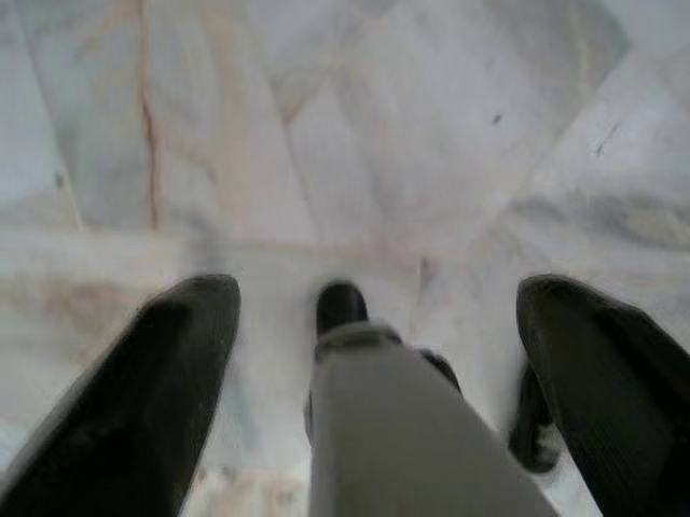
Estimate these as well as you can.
the spot at pixel 538,354 compared to the spot at pixel 221,124, nearer ... The spot at pixel 538,354.
the spot at pixel 410,25 ↔ the spot at pixel 215,21 distance ... 29 cm.
the spot at pixel 35,63 range from camera ... 64 cm.
